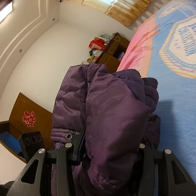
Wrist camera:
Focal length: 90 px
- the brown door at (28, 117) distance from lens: 59.2 inches
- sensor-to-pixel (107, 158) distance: 2.4 inches
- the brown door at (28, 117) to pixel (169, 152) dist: 83.9 inches
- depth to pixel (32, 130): 58.2 inches
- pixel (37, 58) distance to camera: 71.0 inches
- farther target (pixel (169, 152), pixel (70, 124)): pixel (70, 124)
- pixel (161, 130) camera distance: 5.2 inches
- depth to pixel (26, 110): 59.8 inches
